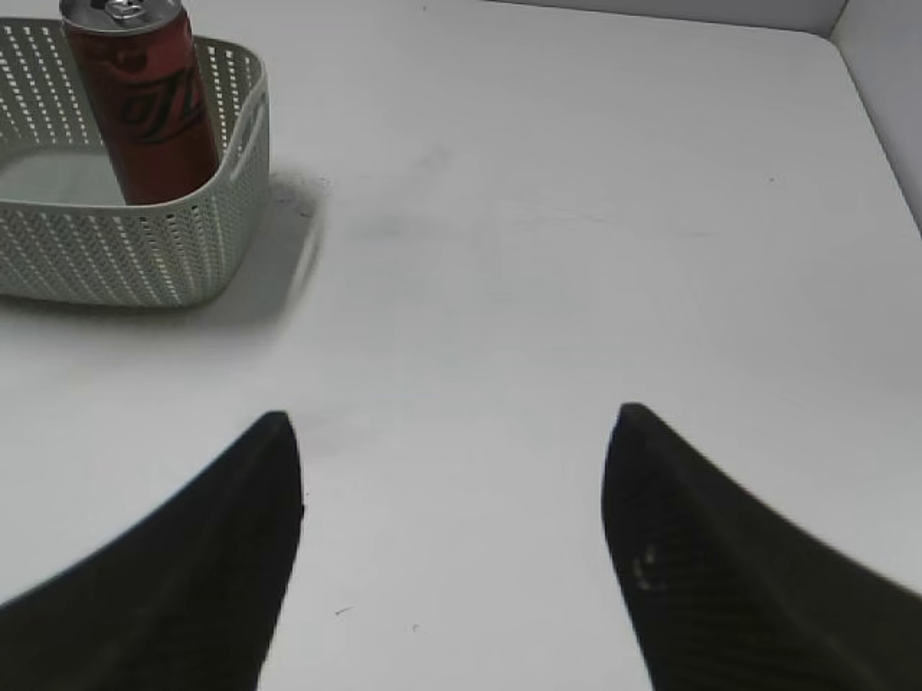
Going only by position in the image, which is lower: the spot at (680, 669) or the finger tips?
The spot at (680, 669).
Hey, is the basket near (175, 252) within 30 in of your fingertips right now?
Yes.
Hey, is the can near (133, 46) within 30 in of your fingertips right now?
Yes.
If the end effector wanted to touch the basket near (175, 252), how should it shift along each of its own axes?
Left by 5.2 in, down by 1.5 in and forward by 8.9 in.
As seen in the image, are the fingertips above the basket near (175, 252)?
No.
